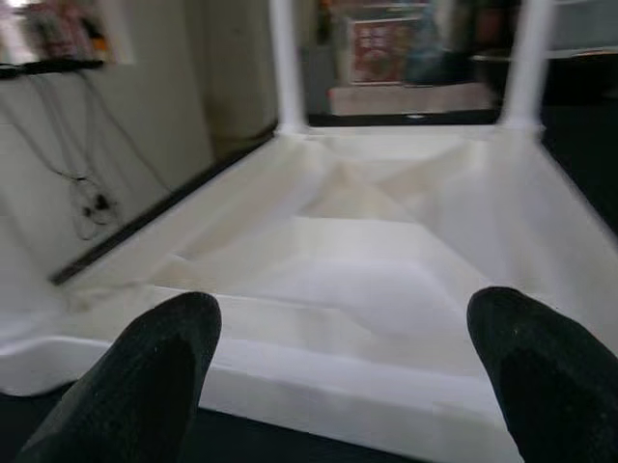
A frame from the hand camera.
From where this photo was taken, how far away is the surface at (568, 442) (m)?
I'd say 0.067 meters.
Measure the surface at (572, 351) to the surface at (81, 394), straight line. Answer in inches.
Approximately 3.2 inches.
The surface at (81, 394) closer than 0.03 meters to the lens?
nope
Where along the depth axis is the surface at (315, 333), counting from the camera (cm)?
Around 20.4 centimeters.
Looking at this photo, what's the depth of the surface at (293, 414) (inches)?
7.4 inches or so.
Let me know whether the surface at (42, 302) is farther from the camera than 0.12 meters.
yep
